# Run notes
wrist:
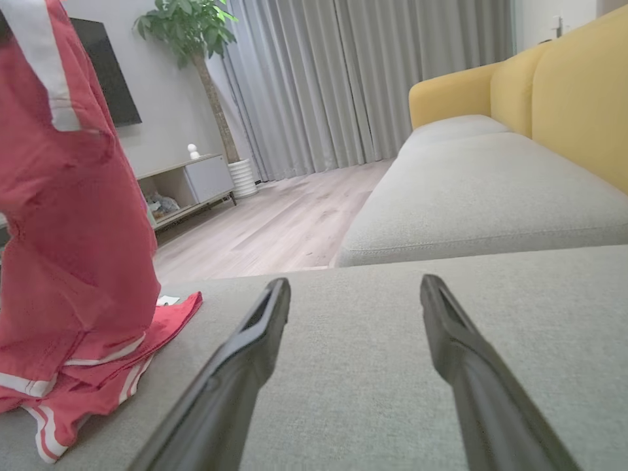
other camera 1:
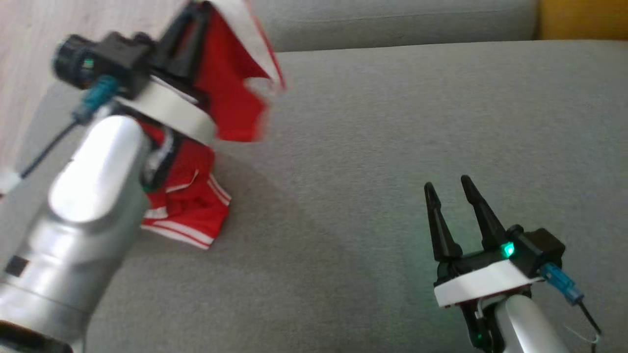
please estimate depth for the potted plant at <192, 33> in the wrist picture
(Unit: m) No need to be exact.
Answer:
3.1
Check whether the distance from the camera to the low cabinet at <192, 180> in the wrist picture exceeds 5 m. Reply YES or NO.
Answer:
NO
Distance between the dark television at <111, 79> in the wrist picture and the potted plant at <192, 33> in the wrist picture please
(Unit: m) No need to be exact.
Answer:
0.9
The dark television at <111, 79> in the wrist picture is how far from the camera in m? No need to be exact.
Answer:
2.6
